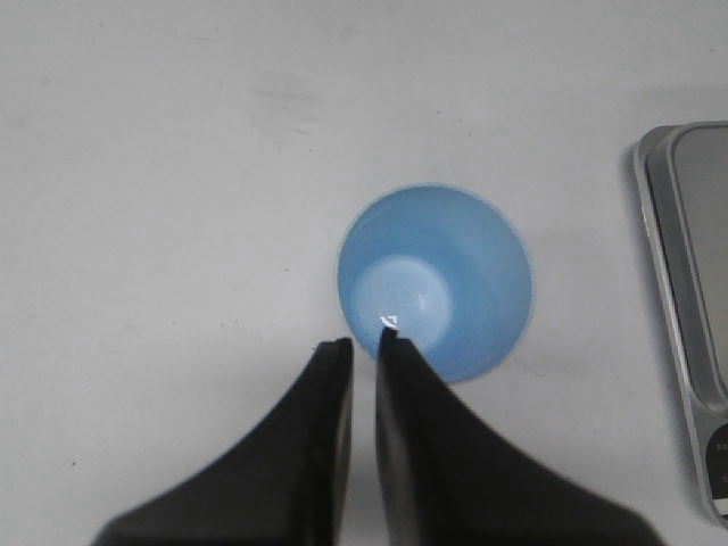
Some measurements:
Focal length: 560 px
From the camera's viewpoint, the closer of point column 519, row 329 and point column 168, row 188 is point column 519, row 329.
Looking at point column 354, row 27 and point column 110, row 469, the camera sits closer to point column 110, row 469.
Measured from the camera, point column 371, row 44 is 0.317m away.
Relative to the camera, point column 22, row 122 sits at a depth of 0.284m.
The image puts point column 234, row 386 at a depth of 0.264m.
